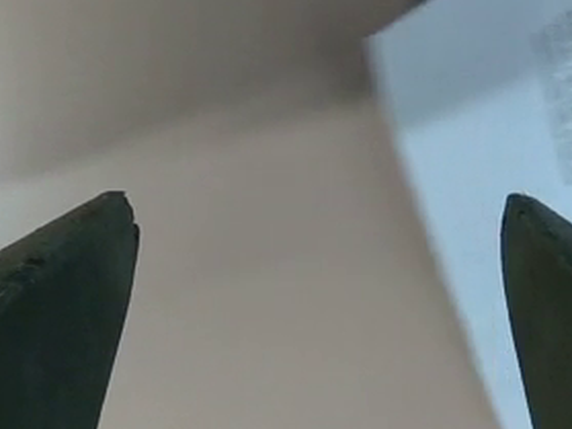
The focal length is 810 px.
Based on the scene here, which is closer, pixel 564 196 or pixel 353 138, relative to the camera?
pixel 353 138

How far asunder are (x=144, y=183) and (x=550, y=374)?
0.115 metres

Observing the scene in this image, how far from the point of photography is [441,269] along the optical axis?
23.4cm

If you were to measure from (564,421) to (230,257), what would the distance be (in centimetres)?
12.0

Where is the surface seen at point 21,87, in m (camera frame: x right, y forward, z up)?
(-0.058, 0.181, 0.028)

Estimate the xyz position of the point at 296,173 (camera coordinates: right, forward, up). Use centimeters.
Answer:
(0.3, 20.8, 1.1)

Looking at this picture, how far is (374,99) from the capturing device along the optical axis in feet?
0.668

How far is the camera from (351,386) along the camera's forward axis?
0.244 metres

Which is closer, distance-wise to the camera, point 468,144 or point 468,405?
point 468,144

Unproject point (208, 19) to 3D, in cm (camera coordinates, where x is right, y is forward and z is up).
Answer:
(-1.8, 18.4, 4.5)

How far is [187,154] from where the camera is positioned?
0.198 metres

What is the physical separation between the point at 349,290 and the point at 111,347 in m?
0.099

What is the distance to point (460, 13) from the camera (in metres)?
0.198

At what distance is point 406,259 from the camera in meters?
0.229

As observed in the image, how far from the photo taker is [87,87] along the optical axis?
184 mm

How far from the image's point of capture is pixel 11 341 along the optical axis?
0.329 feet

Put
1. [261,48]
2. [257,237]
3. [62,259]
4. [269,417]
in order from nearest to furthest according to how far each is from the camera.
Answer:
[62,259], [261,48], [257,237], [269,417]

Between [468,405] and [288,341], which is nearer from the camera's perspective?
[288,341]

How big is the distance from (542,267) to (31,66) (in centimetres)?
11.9

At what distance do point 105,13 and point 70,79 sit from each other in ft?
0.056

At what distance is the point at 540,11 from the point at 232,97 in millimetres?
83

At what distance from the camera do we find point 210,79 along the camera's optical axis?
19.1cm

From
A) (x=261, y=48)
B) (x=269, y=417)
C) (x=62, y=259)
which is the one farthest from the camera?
(x=269, y=417)
